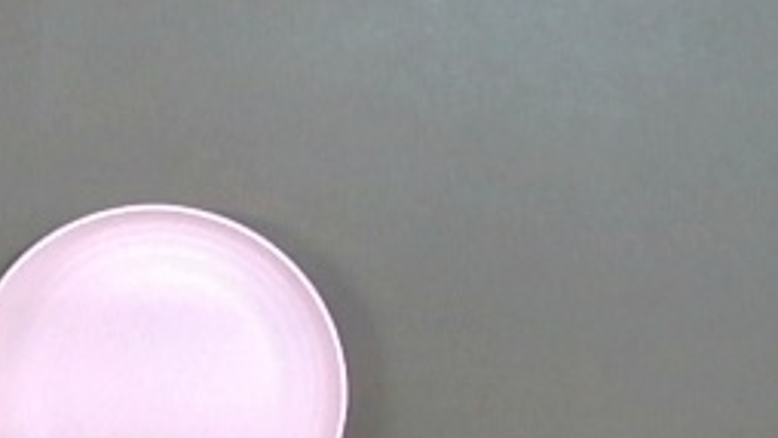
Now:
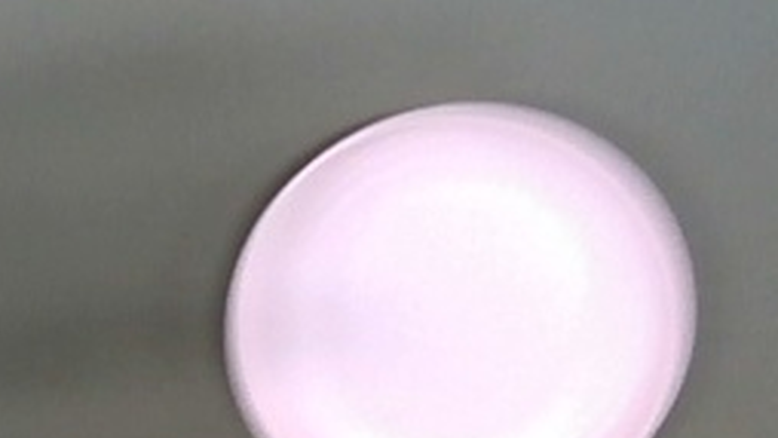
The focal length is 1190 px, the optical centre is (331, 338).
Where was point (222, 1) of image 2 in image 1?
[7, 95]
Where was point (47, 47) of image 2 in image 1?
out of view
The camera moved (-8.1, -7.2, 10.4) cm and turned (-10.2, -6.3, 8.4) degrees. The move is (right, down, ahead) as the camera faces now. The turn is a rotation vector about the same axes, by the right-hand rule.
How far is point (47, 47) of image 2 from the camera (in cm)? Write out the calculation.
Same point in image 1: out of view, so can't triangulate
Estimated depth ≈ 50.5 cm
